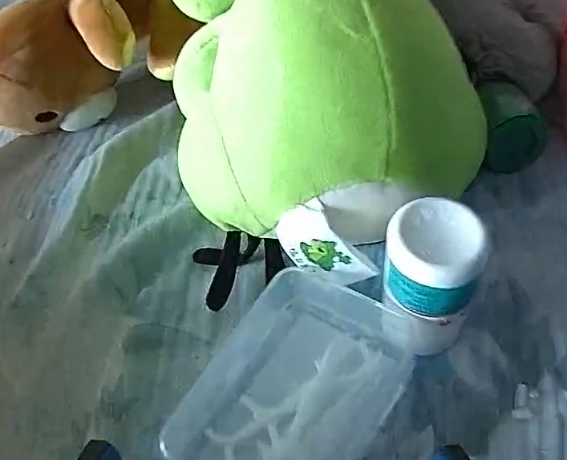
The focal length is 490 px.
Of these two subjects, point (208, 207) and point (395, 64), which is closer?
point (395, 64)

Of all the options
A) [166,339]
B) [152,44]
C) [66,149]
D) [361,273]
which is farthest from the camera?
[66,149]

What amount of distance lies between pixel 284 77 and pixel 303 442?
0.424 feet

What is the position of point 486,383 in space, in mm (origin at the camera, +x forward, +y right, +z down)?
(175, 80, 57)

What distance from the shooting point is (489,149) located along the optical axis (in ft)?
0.754

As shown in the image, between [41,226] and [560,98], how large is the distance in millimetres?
308

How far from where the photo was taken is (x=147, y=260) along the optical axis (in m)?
0.234

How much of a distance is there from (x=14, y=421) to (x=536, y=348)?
9.10 inches

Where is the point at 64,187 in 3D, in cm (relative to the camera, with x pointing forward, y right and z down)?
(28.0, -13.2, -3.0)

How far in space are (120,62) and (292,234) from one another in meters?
0.143

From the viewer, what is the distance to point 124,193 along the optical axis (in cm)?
26.7

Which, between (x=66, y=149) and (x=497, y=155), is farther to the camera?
(x=66, y=149)

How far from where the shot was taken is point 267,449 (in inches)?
6.53

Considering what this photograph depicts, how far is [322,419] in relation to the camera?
16.9 cm

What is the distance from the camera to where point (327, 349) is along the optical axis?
0.186m

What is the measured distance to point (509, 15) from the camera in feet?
0.748

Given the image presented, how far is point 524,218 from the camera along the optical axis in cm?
22.4

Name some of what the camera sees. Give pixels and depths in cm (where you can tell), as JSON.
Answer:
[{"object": "big lime plush", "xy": [320, 50], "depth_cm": 16.0}, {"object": "teal-banded bottle", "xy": [432, 275], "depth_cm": 14.7}, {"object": "brown bear", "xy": [31, 66], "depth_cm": 24.9}, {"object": "clear plastic box", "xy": [288, 411]}]
